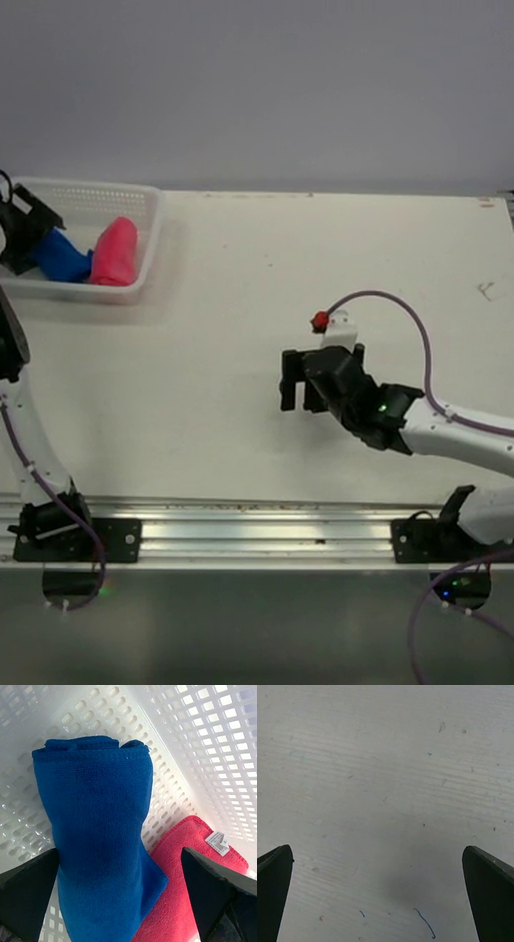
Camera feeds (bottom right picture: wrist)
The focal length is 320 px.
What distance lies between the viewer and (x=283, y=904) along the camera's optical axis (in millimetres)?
136

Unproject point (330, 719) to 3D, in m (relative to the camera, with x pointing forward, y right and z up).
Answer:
(0.232, -0.040, 0.069)

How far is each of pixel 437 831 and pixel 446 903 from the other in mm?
49

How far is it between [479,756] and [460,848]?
0.205 ft

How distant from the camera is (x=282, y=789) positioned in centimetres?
23.7

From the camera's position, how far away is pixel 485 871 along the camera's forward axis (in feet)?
0.39

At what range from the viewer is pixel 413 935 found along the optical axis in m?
0.22

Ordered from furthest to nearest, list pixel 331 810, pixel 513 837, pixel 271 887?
1. pixel 331 810
2. pixel 513 837
3. pixel 271 887

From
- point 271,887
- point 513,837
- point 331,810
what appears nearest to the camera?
point 271,887

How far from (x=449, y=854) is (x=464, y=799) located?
0.125 ft

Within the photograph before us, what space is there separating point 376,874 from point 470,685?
5.69 inches

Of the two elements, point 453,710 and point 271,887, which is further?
point 453,710

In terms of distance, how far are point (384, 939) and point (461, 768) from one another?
5.10 inches

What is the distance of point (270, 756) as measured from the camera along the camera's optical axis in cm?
24.0

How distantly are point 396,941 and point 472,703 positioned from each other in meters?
0.17

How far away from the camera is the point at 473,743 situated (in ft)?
0.70

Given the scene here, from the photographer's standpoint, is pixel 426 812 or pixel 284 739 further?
pixel 284 739

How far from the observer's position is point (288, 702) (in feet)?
0.78

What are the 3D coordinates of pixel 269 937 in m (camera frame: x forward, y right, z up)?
(0.119, -0.044, -0.047)

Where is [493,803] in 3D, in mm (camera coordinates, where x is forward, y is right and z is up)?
(209, 71, 7)

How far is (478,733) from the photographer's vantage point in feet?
0.70

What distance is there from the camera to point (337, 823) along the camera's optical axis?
0.750 feet

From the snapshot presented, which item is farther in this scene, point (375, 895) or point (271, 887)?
point (375, 895)
